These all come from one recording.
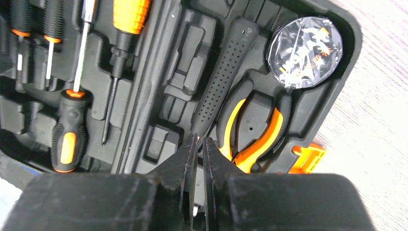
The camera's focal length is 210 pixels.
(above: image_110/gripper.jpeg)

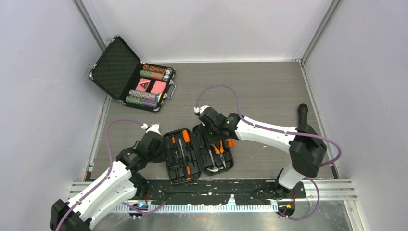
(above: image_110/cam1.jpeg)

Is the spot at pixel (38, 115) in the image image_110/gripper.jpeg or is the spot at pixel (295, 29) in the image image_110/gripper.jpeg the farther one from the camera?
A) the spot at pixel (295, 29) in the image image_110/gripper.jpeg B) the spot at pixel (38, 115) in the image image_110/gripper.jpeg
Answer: B)
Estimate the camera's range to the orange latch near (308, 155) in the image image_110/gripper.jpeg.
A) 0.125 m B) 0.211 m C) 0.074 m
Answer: B)
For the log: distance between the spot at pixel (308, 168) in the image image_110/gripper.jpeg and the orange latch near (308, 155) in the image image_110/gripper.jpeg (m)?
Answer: 0.017 m.
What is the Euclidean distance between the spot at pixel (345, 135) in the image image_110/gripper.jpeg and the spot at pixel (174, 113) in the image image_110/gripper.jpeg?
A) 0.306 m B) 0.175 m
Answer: B)
